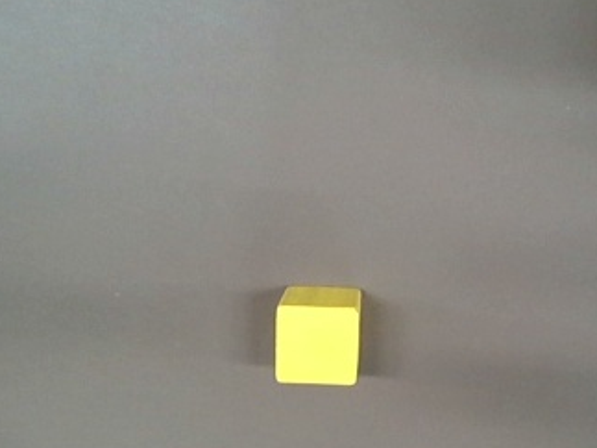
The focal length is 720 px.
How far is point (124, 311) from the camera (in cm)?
48.2
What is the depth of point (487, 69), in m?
0.44
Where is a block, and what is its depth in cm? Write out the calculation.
Pixel: (320, 337)
Edge pixels: (274, 336), (363, 336)
Size in pixels = 363 − 274 = 89 px
True size ≈ 5.3 cm
Depth = focal length × true size / size in pixels = 720 × 5.3 / 89 = 42.9 cm
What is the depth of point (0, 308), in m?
0.48
